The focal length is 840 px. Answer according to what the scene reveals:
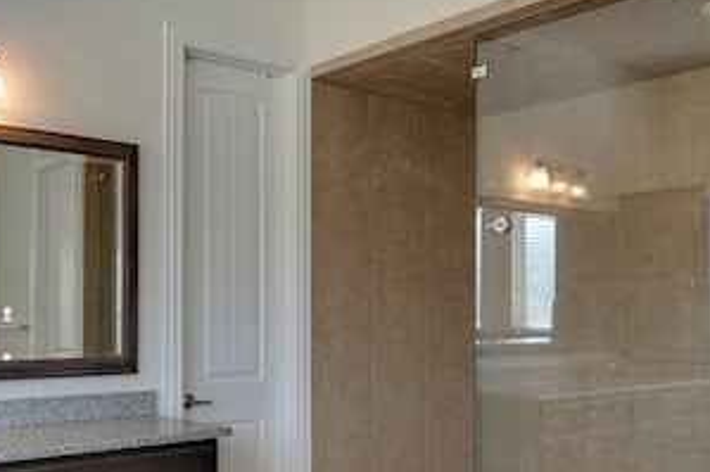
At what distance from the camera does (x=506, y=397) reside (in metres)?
3.47

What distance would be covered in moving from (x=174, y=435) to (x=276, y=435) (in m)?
1.08

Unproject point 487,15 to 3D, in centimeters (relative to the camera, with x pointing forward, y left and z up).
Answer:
(321, -47, 79)

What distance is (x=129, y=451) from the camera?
255 centimetres

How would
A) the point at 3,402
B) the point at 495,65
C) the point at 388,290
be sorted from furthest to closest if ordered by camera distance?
the point at 388,290 > the point at 495,65 > the point at 3,402

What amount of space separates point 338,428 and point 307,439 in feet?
0.62

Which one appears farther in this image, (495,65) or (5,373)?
(495,65)

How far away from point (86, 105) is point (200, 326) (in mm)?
989

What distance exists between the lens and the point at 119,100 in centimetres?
321

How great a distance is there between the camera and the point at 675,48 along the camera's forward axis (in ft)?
10.9

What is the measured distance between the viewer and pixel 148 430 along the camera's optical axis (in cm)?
272

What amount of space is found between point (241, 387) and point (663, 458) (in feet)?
5.79

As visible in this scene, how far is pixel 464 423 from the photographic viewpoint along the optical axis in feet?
14.6

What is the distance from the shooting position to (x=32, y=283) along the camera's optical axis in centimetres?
289

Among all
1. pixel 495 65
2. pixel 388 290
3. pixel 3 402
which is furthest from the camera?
pixel 388 290

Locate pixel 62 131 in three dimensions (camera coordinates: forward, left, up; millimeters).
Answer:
(3031, 1065, 377)

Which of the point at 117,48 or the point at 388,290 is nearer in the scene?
the point at 117,48

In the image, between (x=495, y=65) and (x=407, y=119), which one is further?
(x=407, y=119)

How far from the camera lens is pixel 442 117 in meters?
4.47

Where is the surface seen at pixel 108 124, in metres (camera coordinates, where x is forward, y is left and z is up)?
(3.17, 0.94, 0.42)

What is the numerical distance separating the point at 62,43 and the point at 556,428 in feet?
8.14

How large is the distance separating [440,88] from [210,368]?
67.8 inches

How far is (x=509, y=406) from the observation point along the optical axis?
348cm
